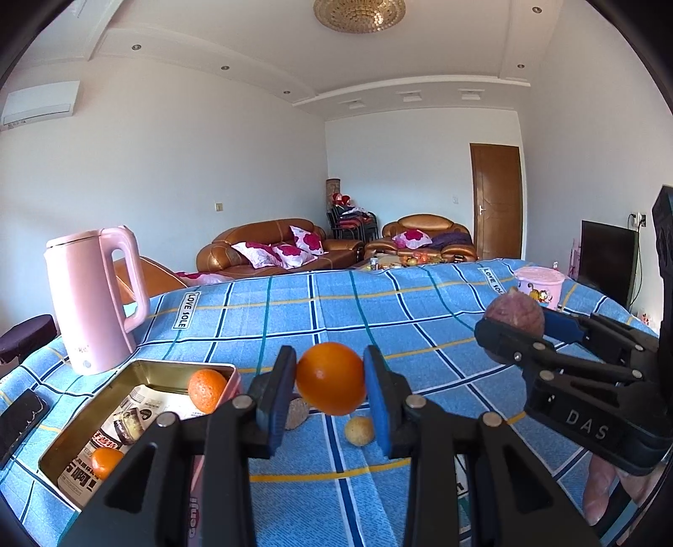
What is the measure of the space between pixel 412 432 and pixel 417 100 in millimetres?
4533

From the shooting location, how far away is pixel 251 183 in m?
2.952

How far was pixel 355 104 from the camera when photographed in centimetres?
346.8

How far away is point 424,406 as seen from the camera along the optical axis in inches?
2.94

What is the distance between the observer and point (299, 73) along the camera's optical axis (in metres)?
2.472

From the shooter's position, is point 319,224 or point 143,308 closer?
point 143,308

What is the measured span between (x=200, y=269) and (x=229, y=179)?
3.695 feet

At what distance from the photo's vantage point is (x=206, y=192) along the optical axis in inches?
94.56

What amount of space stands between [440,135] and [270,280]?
4.340 meters

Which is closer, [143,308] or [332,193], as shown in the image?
[143,308]

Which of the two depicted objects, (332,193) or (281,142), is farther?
(332,193)

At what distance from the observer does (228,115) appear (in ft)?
7.918

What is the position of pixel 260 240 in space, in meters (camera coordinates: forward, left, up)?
(2.768, 0.760, 0.522)

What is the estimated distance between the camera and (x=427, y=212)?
3894 mm

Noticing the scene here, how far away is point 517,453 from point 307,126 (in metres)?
4.693

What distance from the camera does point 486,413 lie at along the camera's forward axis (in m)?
0.065

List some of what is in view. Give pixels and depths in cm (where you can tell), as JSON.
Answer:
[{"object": "open metal tin", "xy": [139, 370], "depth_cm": 23.4}, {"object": "pink kettle", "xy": [95, 299]}, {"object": "small yellowish fruit", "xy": [359, 429], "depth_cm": 18.2}]

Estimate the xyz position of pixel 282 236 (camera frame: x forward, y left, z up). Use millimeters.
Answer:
(3063, 565, 628)
